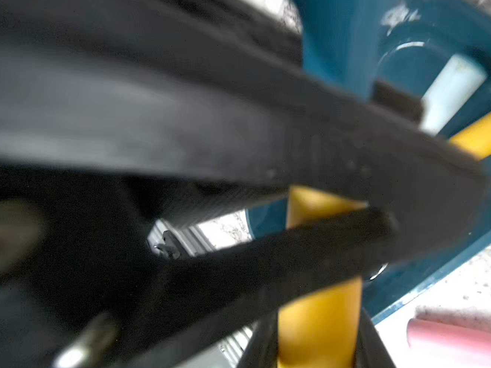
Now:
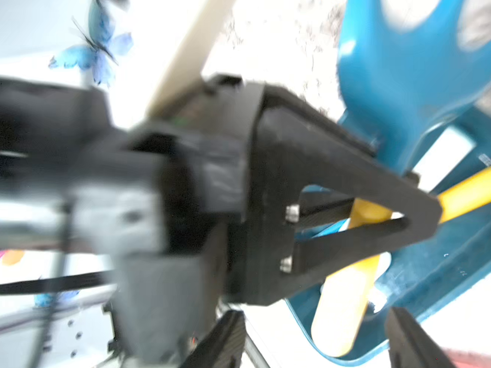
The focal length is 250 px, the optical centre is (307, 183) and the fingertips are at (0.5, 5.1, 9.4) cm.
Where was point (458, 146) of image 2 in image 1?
[469, 77]
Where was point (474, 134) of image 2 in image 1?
[486, 61]
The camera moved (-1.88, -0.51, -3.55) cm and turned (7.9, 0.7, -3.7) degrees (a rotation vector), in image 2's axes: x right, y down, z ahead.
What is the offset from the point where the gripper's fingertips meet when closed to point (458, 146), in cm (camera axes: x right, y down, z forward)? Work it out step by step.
In image 1: (469, 77)
Lens distortion: small, but non-square pixels can throw off triangulation
Estimated depth ≈ 20.9 cm
Right of the camera ≈ 12.6 cm
Down from the camera ≈ -2.9 cm
From the fingertips = (right, down, depth) - fingertips = (12.6, -2.9, 20.9) - (0.5, 5.1, 9.4) = (12.1, -8.0, 11.5) cm
Between the fingers? no
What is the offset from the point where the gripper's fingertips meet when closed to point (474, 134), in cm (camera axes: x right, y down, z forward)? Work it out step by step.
In image 1: (486, 61)
Lens distortion: small, but non-square pixels can throw off triangulation
Estimated depth ≈ 20.1 cm
Right of the camera ≈ 13.4 cm
Down from the camera ≈ -3.7 cm
From the fingertips = (right, down, depth) - fingertips = (13.4, -3.7, 20.1) - (0.5, 5.1, 9.4) = (12.9, -8.8, 10.7) cm
Between the fingers? no
